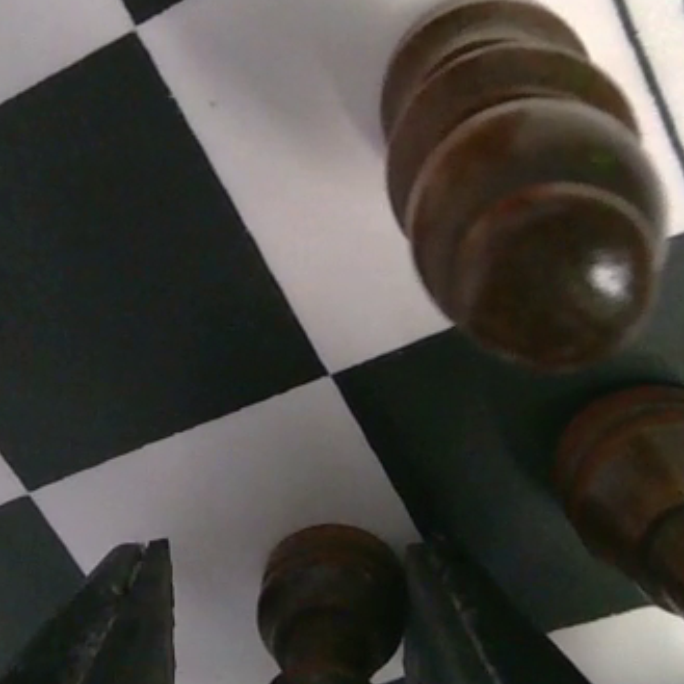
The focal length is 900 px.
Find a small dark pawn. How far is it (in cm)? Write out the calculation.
Pixel: (329, 610)
Edges: (264, 644), (397, 645)
Apparent size = √((397 - 264)² + (645 - 644)²) = 133 px
Physical size ≈ 1.3 cm
Depth = focal length × physical size / apparent size = 900 × 1.3 / 133 = 8.8 cm
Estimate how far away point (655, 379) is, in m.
0.083
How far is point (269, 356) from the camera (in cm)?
8.8
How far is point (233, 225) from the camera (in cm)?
8.4
